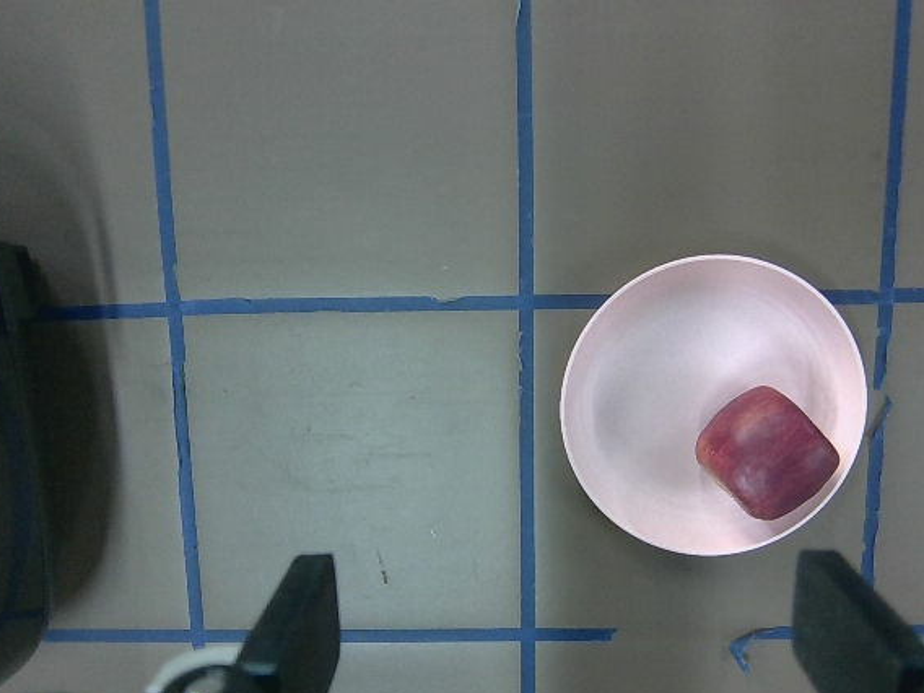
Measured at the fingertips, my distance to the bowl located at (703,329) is 37.5 cm.
